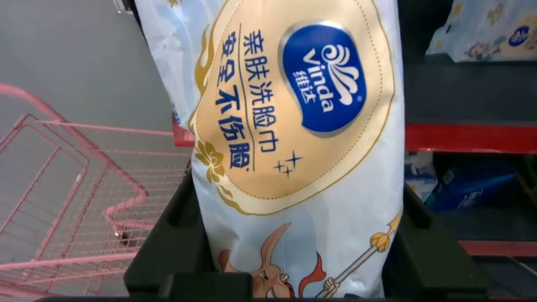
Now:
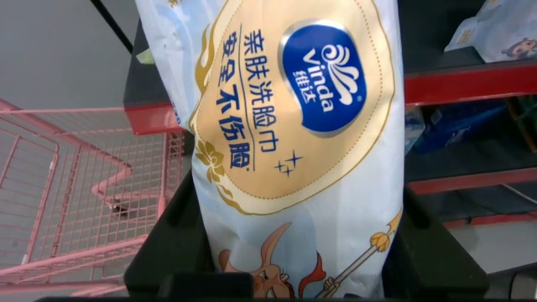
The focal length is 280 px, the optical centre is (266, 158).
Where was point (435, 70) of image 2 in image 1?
[447, 121]
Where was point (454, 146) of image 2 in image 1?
[466, 210]
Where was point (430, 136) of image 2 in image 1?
[442, 195]
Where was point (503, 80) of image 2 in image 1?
[509, 137]
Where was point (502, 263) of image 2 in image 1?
out of view
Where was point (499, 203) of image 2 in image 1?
[518, 284]
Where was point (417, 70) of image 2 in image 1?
[431, 119]
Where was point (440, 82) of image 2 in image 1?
[452, 132]
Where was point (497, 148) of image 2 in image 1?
[511, 218]
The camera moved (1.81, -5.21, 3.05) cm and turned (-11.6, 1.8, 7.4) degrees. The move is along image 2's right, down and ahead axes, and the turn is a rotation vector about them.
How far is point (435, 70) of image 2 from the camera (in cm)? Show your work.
In image 1: (447, 121)
Lens distortion: small
With the camera's turn undone = (447, 121) rotated by (11.6, -1.8, -7.4) degrees = (434, 38)
Disparity in y = 38 - 70 = -32 px
Pixels from centre = 38 - 158 = -120 px
Depth = (focal length · move down - pixels from centre · move ahead) / disparity = (280 · (-5.21) - (-120) · 3.05) / (-32) = (-1458.8 - (-366)) / (-32) = -1092.8 / (-32) = 34.1 cm
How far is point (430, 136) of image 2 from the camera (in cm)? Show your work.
In image 1: (442, 195)
Lens distortion: small
With the camera's turn undone = (442, 195) rotated by (11.6, -1.8, -7.4) degrees = (430, 116)
Disparity in y = 116 - 136 = -20 px
Pixels from centre = 116 - 158 = -42 px
Depth = (focal length · move down - pixels from centre · move ahead) / disparity = (280 · (-5.21) - (-42) · 3.05) / (-20) = (-1458.8 - (-128.1)) / (-20) = -1330.7 / (-20) = 66.5 cm
